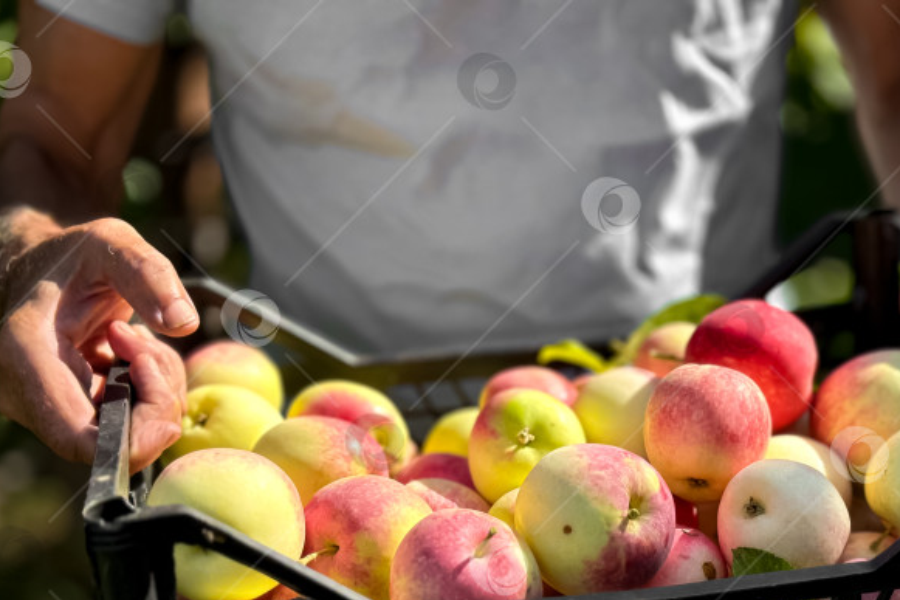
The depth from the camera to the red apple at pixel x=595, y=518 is 34.5in.
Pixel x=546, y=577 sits 35.9in from the camera.
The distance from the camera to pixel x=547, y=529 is 35.2in.
